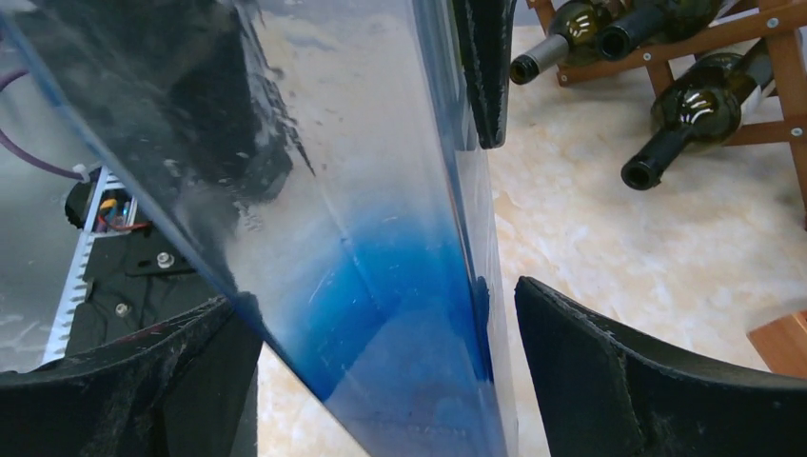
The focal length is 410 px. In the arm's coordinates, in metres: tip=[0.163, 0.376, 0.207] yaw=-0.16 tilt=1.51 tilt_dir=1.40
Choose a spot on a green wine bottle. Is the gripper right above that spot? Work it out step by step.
Green wine bottle: pixel (662, 21)
Spot straight below the gripper: (378, 414)
Error right in the image ≈ 0.227 m
Error up in the image ≈ 0.274 m
Image right, in the arm's axes = (cos(yaw), sin(yaw)) = (cos(-0.16), sin(-0.16)) = (0.987, -0.159)
Image up, in the arm's axes = (-sin(yaw), cos(yaw)) = (0.159, 0.987)
Move = error right · image right + error up · image up = 0.227 · (0.987, -0.159) + 0.274 · (0.159, 0.987) = (0.268, 0.234) m
Target = tip + move = (0.163, 0.376) + (0.268, 0.234) = (0.431, 0.610) m
Distance to move = √(0.268² + 0.234²) = 0.356 m
Lined up (within 0.02 m)? 0.356 ≥ 0.02, so no
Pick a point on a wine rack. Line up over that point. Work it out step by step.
Wine rack: pixel (775, 23)
Spot straight below the gripper: (378, 414)
Error right in the image ≈ 0.323 m
Error up in the image ≈ 0.274 m
Image right, in the arm's axes = (cos(yaw), sin(yaw)) = (cos(-0.16), sin(-0.16)) = (0.987, -0.159)
Image up, in the arm's axes = (-sin(yaw), cos(yaw)) = (0.159, 0.987)
Move = error right · image right + error up · image up = 0.323 · (0.987, -0.159) + 0.274 · (0.159, 0.987) = (0.362, 0.219) m
Target = tip + move = (0.163, 0.376) + (0.362, 0.219) = (0.525, 0.595) m
Distance to move = √(0.362² + 0.219²) = 0.423 m
Lined up before moving (within 0.02 m)? 0.423 ≥ 0.02, so no
